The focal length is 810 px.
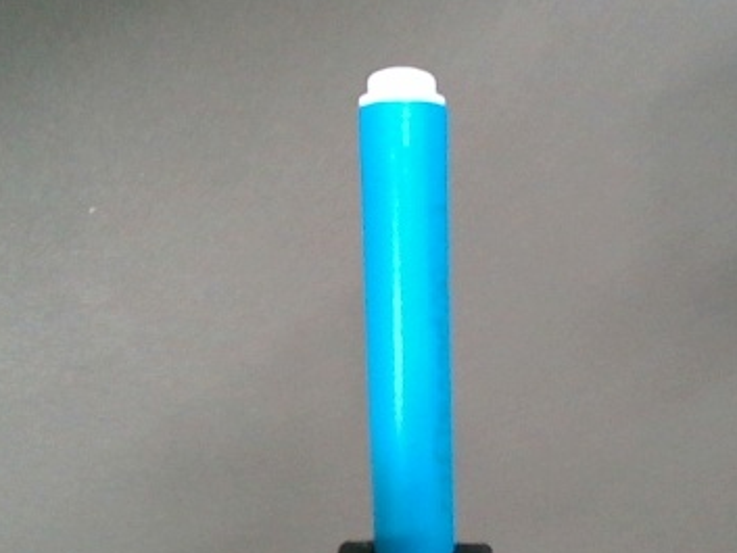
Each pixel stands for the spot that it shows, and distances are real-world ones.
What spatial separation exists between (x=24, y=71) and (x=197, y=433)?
16.5 cm

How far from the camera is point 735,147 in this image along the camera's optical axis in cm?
33.4

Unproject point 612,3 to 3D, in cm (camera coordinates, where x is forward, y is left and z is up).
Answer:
(32.9, -10.1, 11.3)

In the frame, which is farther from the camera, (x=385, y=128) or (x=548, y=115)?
(x=548, y=115)

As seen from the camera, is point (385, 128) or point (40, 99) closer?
point (385, 128)

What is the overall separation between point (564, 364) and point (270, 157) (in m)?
0.15

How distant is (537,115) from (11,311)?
0.780 ft

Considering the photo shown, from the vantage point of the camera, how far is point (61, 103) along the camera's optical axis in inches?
13.60

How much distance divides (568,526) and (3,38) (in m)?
0.32

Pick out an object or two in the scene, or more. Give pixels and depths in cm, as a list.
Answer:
- blue marker (406, 357): 14.2 cm

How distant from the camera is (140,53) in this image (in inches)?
13.43

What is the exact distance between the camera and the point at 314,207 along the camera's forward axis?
346 millimetres

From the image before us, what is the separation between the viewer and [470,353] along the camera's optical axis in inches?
13.83

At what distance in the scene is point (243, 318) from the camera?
354 millimetres

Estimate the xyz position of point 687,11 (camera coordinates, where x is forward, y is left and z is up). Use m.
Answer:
(0.328, -0.132, 0.110)

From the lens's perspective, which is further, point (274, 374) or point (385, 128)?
point (274, 374)

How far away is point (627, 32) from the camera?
0.33 m

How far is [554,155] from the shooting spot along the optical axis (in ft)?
1.11
